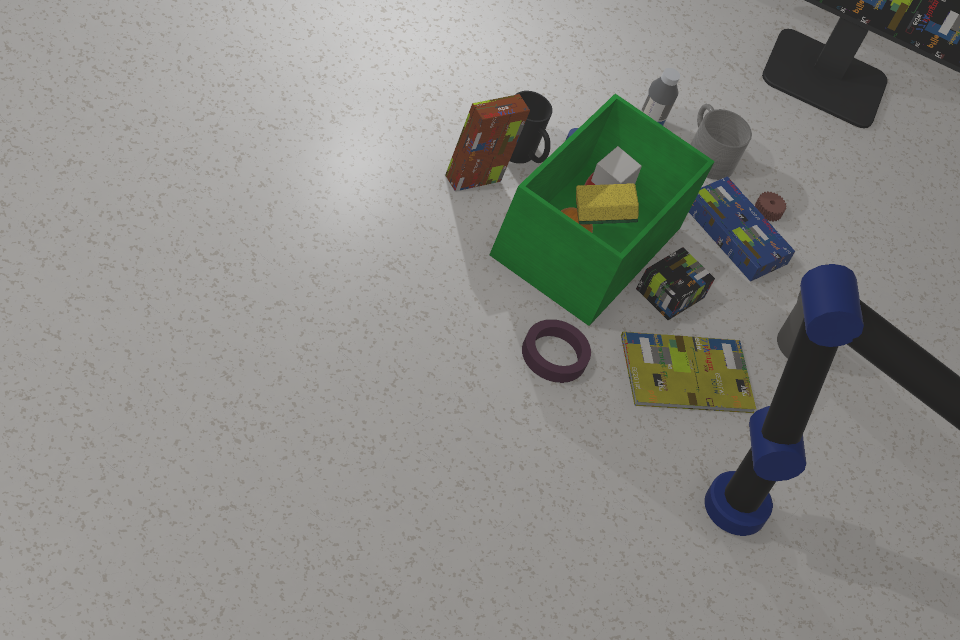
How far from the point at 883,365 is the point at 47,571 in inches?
45.72

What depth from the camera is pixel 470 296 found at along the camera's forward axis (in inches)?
133.31

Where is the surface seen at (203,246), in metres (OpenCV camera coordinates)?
(-0.427, -0.113, 3.304)

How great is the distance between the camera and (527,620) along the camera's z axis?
303.7 centimetres

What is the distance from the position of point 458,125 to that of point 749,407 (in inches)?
27.45

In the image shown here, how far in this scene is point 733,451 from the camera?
3333mm

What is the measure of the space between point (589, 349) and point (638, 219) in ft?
1.091

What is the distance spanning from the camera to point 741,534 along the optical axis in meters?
3.226

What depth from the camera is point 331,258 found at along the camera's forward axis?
11.017 feet

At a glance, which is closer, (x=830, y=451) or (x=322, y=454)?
(x=322, y=454)

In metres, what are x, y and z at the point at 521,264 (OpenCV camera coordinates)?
(0.066, -0.089, 3.421)

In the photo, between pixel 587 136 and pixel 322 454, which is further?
pixel 587 136

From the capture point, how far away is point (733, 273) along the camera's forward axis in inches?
140.66

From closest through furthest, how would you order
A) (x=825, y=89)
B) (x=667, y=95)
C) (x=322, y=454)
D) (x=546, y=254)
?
(x=322, y=454) → (x=546, y=254) → (x=667, y=95) → (x=825, y=89)

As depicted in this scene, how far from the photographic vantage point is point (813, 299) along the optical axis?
9.372 ft

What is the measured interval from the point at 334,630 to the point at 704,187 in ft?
3.643

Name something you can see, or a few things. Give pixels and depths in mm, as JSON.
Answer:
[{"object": "gear", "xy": [771, 206], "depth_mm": 3666}]

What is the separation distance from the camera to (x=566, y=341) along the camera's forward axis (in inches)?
133.08
